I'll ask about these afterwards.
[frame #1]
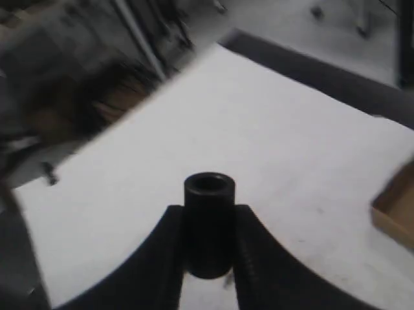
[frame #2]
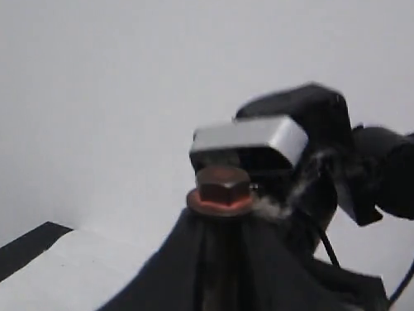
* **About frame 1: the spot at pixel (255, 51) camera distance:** 59.5 centimeters
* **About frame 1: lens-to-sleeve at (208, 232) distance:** 10.5 centimeters
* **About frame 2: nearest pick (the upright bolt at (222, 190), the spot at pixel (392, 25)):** the upright bolt at (222, 190)
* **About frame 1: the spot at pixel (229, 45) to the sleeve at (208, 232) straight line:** 56.6 centimeters
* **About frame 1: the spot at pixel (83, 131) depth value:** 161.1 centimeters
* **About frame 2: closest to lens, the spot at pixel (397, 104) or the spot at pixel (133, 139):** the spot at pixel (397, 104)
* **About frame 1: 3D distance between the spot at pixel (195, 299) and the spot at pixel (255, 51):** 42.7 centimeters
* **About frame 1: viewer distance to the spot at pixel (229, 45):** 62.5 centimeters
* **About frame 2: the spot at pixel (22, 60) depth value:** 76.7 centimeters
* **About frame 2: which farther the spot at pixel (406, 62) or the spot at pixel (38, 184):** the spot at pixel (38, 184)
